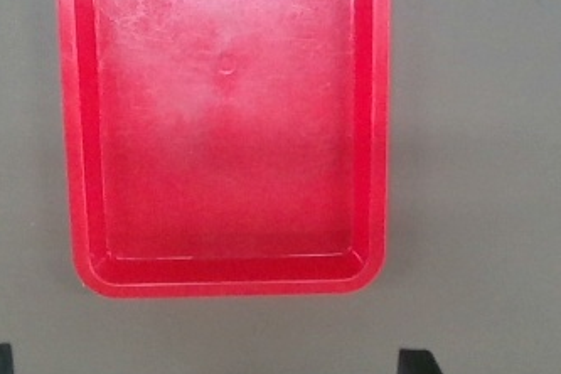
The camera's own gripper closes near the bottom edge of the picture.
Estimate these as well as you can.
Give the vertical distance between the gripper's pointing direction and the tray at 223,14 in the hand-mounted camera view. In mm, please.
108mm up
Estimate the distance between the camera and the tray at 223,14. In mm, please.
547mm
